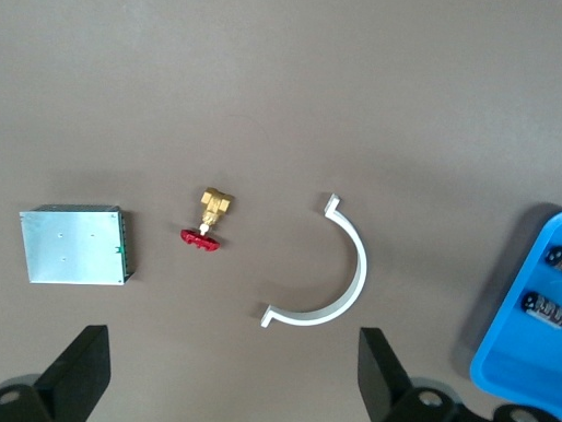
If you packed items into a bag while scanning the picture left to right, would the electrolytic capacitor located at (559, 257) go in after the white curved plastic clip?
yes

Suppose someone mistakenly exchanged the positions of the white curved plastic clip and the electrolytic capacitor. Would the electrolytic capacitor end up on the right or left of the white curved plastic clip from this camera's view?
left

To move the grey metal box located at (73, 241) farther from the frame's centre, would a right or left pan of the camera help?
right

